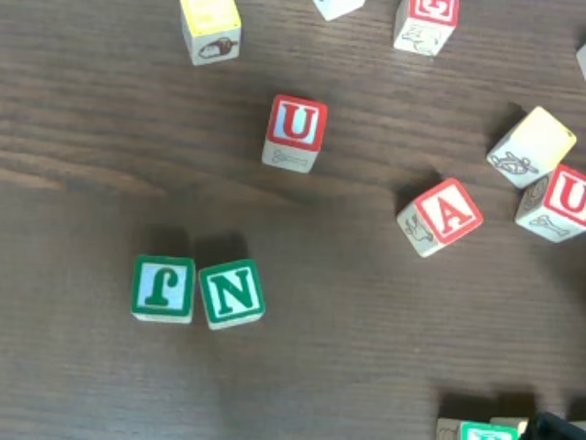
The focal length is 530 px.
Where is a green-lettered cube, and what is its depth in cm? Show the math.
Pixel: (166, 274)
Opposite edges: (161, 322), (165, 257)
Size in the image = √((165 − 161)² + (322 − 257)²) = 65 px
Actual size ≈ 3.3 cm
Distance = focal length × actual size / size in the image = 530 × 3.3 / 65 = 26.9 cm
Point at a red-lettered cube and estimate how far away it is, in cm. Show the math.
Pixel: (440, 215)
Opposite edges: (407, 237), (469, 198)
Size in the image = √((469 − 407)² + (237 − 198)²) = 73 px
Actual size ≈ 4.0 cm
Distance = focal length × actual size / size in the image = 530 × 4.0 / 73 = 29.0 cm
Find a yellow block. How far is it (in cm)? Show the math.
Pixel: (209, 8)
Opposite edges: (185, 16), (235, 5)
Size in the image = √((235 − 185)² + (16 − 5)²) = 51 px
Actual size ≈ 2.9 cm
Distance = focal length × actual size / size in the image = 530 × 2.9 / 51 = 30.1 cm
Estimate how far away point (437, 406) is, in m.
0.293
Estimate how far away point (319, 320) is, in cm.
30.0
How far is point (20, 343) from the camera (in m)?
0.286
